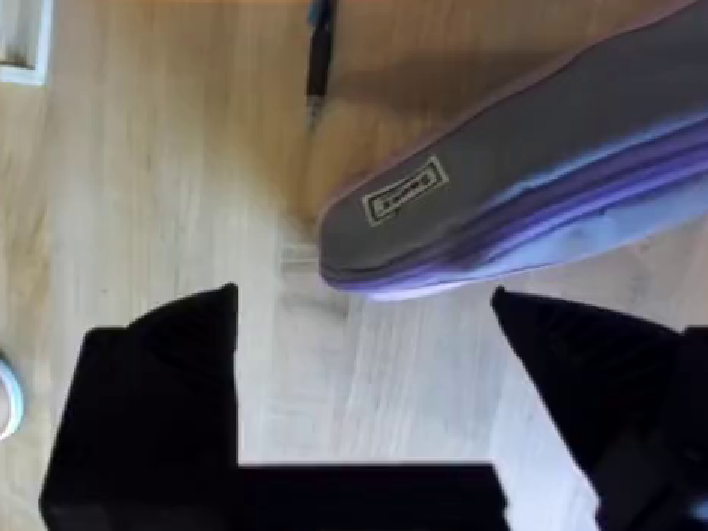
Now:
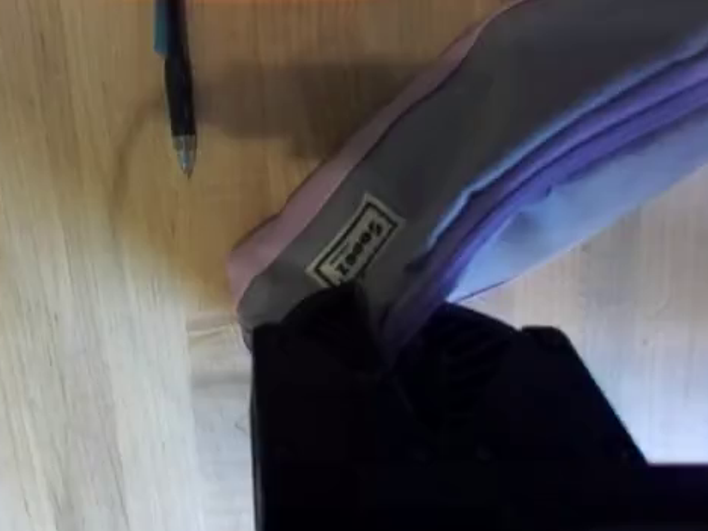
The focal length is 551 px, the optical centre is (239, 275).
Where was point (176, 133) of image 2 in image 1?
[309, 93]
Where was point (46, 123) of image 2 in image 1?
[208, 69]
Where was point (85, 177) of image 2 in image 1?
[229, 118]
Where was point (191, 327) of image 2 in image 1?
[285, 254]
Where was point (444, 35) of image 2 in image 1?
[556, 43]
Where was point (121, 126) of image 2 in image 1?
[266, 81]
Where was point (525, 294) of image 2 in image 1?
[582, 282]
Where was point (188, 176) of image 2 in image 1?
[310, 130]
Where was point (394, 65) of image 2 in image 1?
[506, 63]
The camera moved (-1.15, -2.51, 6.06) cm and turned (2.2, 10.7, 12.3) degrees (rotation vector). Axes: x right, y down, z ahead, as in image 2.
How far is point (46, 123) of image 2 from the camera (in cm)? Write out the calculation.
Match in image 1: (208, 69)
Lens distortion: small
With the camera's turn undone = (208, 69) rotated by (-2.2, -10.7, -12.3) degrees = (62, 109)
Parallax in x = 62 − 46 = 16 px
Pixels from centre = 62 − 239 = -177 px
Depth = (focal length × move right − pixels from centre × move ahead) / parallax = (551 × (-1.15) − (-177) × 6.06) / 16 = (-633.65 − (-1072.62)) / 16 = 438.97 / 16 = 27.4 cm
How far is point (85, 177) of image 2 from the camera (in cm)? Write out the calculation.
Match in image 1: (229, 118)
Lens distortion: small
With the camera's turn undone = (229, 118) rotated by (-2.2, -10.7, -12.3) degrees = (94, 154)
Parallax in y = 154 − 177 = -23 px
Pixels from centre = 154 − 275 = -121 px
Depth = (focal length × move down − pixels from centre × move ahead) / parallax = (551 × (-2.51) − (-121) × 6.06) / (-23) = (-1383.01 − (-733.26)) / (-23) = -649.75 / (-23) = 28.2 cm
